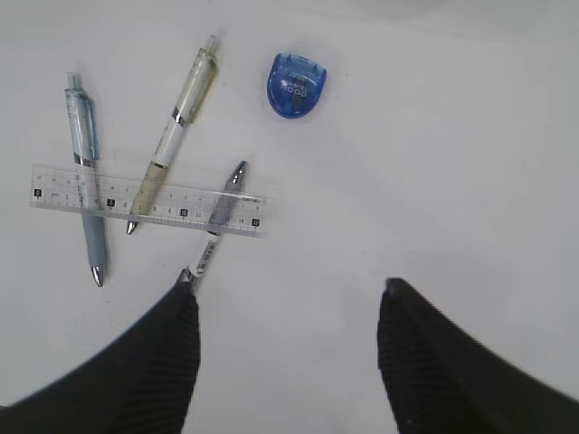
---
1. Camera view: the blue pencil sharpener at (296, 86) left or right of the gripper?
right
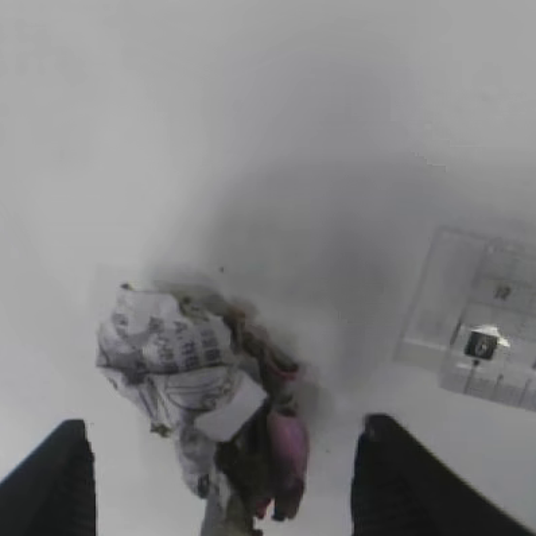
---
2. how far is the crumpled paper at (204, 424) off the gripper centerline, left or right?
left: 0.1 in
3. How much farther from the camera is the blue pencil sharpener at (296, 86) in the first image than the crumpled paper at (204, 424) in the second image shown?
6.8 in
